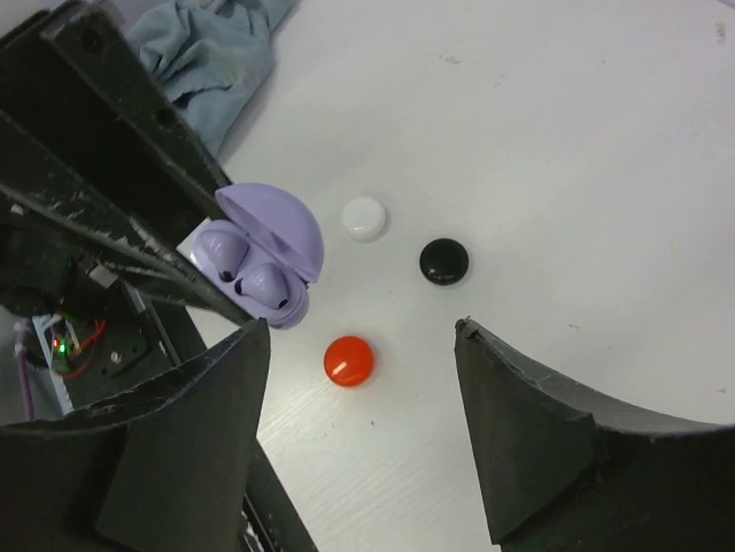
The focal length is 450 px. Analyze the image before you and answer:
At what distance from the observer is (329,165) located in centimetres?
52.9

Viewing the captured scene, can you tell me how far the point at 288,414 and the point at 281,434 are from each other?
0.019m

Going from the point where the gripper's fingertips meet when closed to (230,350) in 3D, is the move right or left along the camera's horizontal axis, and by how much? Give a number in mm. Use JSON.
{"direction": "left", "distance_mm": 32}

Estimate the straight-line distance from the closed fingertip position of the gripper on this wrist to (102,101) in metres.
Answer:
0.132

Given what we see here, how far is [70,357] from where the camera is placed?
48.8cm

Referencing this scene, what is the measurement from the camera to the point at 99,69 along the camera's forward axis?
0.503 ft

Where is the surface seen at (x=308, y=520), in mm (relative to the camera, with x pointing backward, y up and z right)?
(-399, -218, -53)

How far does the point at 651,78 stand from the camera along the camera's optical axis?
0.490 m

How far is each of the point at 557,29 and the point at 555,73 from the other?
68mm

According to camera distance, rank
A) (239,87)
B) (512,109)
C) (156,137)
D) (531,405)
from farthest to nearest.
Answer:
(239,87) → (512,109) → (156,137) → (531,405)

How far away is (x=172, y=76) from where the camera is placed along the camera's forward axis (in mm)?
578

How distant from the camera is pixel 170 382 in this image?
0.091 metres

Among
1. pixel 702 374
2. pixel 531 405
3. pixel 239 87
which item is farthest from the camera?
pixel 239 87

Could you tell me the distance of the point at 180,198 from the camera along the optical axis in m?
0.210

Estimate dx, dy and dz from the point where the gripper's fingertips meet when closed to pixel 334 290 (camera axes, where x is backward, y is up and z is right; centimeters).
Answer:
(-32.2, 0.3, -3.2)

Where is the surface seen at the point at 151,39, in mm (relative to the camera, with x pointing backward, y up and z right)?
(-560, 300, -273)

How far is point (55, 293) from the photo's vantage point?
408 mm

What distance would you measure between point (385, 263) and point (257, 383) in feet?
1.140

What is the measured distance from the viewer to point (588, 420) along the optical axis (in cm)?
6.6

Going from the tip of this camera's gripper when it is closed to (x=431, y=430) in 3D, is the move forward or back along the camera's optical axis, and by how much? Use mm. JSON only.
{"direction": "forward", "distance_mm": 257}

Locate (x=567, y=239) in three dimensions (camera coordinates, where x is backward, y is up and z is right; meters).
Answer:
(-0.445, 0.038, 0.200)

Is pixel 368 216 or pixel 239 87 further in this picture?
pixel 239 87

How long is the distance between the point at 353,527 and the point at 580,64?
0.546m

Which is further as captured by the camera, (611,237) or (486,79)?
(486,79)

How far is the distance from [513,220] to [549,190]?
51 mm

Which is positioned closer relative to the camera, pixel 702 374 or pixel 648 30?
pixel 702 374

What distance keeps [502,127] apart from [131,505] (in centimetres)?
51.9
